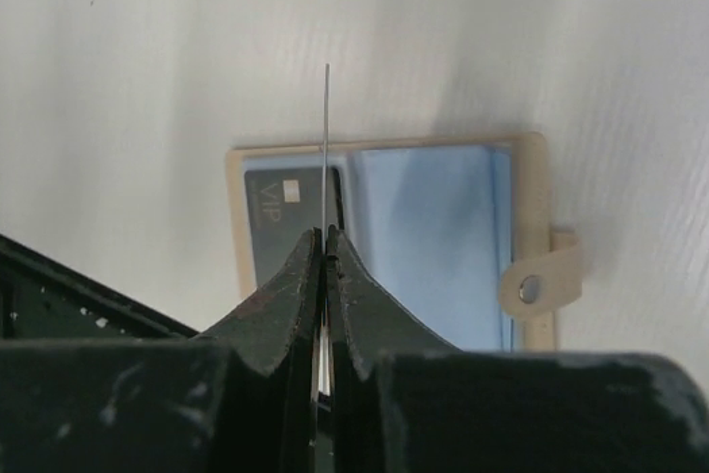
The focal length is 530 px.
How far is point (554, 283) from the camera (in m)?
0.207
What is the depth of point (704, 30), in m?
0.181
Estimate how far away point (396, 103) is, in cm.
23.7
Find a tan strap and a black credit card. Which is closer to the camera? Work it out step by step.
Tan strap: pixel (542, 284), depth ≈ 20.6 cm
Black credit card: pixel (282, 197), depth ≈ 26.4 cm
Depths: 20.6 < 26.4
Closer: tan strap
